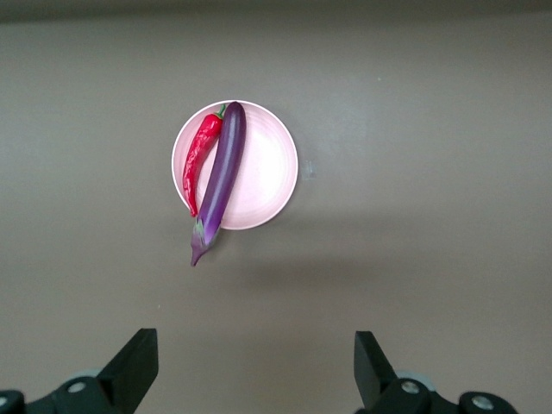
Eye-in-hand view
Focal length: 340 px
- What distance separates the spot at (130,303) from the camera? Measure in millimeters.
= 589
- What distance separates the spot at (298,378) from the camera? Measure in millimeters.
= 578
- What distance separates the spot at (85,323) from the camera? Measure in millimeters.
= 602
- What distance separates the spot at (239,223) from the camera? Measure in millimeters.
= 536
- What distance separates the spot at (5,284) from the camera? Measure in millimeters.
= 607
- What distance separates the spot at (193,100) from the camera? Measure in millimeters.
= 536
